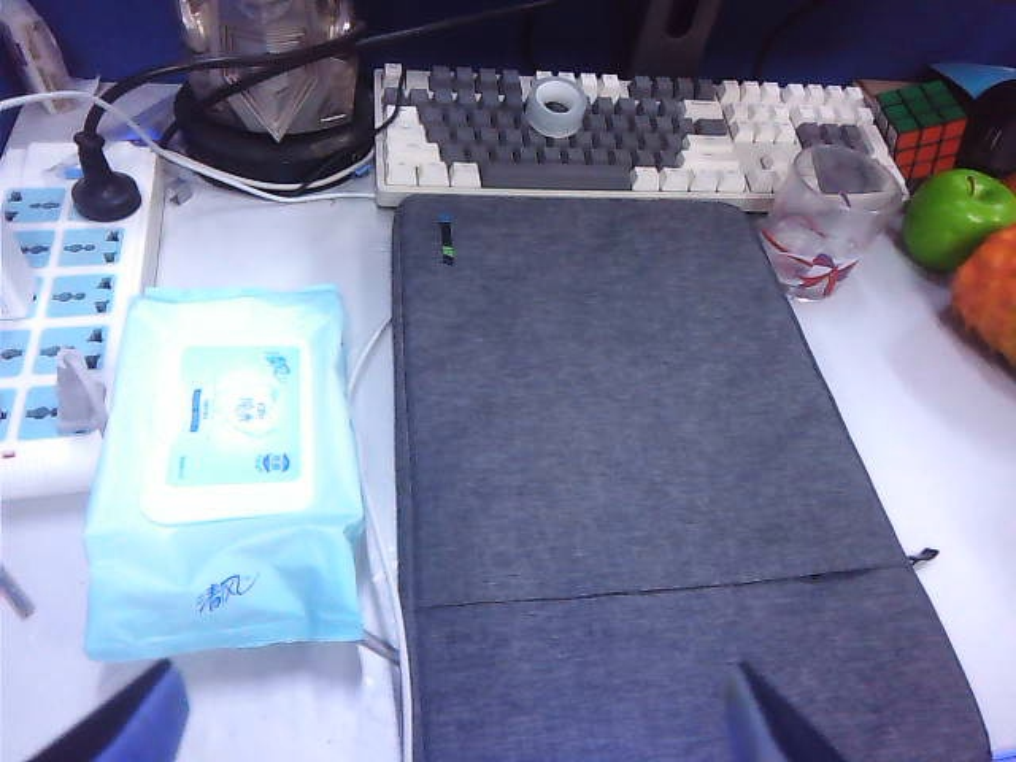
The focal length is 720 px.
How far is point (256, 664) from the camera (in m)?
0.341
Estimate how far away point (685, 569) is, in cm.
38.0
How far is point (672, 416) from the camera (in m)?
0.443
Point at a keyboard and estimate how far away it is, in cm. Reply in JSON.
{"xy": [658, 135], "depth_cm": 59.0}
